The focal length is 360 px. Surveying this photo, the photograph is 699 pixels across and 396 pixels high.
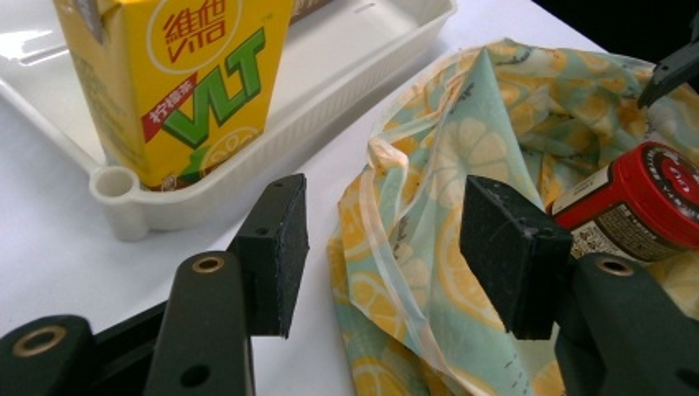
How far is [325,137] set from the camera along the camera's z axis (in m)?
0.234

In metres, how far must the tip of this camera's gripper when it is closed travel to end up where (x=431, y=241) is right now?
0.043

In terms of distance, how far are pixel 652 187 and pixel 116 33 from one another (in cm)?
25.2

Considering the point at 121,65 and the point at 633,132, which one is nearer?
the point at 121,65

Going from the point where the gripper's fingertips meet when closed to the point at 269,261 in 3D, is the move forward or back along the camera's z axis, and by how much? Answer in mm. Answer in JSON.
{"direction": "back", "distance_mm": 38}

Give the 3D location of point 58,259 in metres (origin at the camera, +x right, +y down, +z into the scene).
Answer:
(-0.124, 0.026, 0.151)

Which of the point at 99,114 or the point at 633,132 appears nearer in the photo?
the point at 99,114

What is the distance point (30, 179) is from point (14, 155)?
0.050 ft

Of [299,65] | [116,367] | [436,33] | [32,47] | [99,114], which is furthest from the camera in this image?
[436,33]

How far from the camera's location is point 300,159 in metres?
0.219

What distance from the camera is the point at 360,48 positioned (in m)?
0.295

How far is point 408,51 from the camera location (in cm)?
27.5

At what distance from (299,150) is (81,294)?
0.129 m

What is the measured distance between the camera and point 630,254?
8.29 inches

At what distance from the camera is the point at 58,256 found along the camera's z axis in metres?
0.152

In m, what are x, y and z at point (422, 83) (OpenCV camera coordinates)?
(0.046, -0.072, 0.226)

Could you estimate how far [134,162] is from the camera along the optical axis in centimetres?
14.2

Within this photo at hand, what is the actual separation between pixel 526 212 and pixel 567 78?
0.582ft

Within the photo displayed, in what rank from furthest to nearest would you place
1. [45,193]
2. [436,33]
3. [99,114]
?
[436,33], [45,193], [99,114]

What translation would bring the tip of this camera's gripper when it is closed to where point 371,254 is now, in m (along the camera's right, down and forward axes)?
(-0.002, 0.019, 0.019)

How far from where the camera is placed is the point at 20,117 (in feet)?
0.579

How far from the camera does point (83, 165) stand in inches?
5.37

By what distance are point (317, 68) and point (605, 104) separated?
214 millimetres

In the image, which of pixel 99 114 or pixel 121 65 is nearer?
pixel 121 65

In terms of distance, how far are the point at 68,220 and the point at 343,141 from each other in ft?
0.504

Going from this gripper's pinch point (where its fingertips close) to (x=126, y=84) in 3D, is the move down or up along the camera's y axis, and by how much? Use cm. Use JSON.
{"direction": "up", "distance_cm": 3.7}

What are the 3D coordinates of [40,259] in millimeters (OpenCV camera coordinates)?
(-130, 26, 149)
